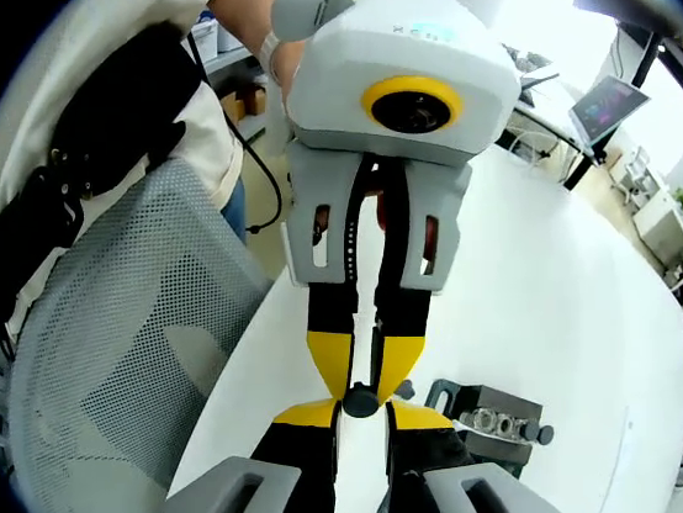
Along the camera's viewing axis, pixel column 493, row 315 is 10.0 inches out.
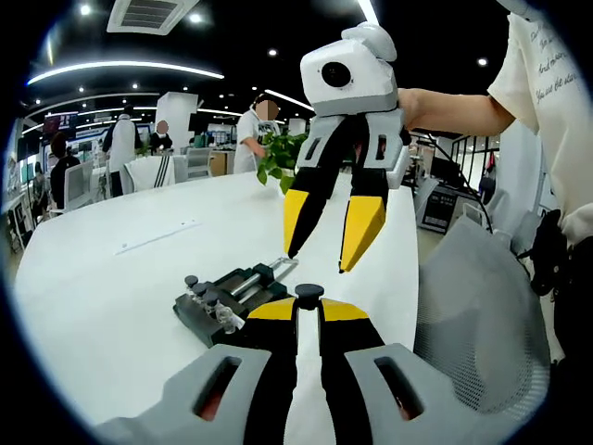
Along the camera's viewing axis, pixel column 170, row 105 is 131.0 inches out.
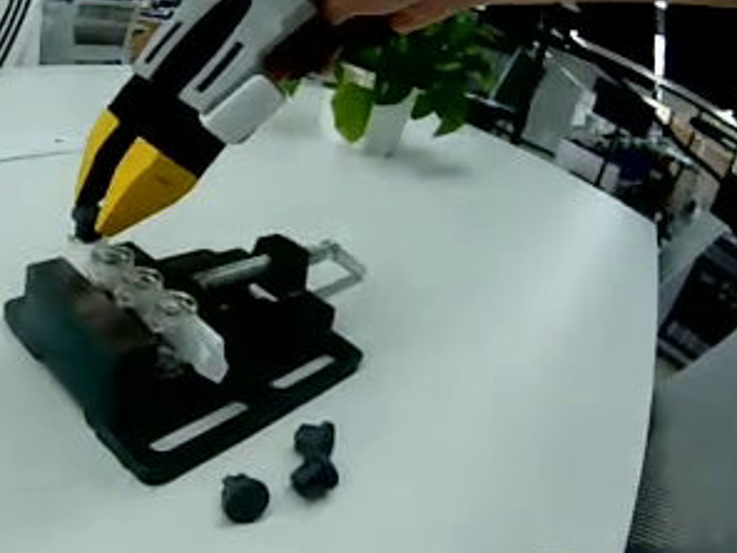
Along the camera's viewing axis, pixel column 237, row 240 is 16.0 inches out.
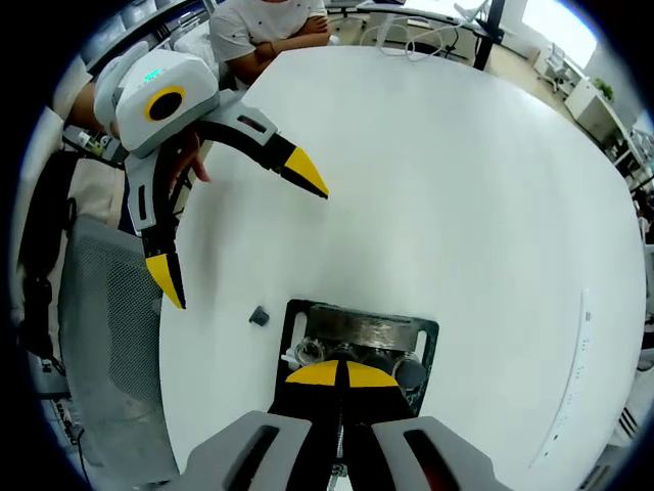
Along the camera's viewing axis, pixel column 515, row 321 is 6.6 inches out.
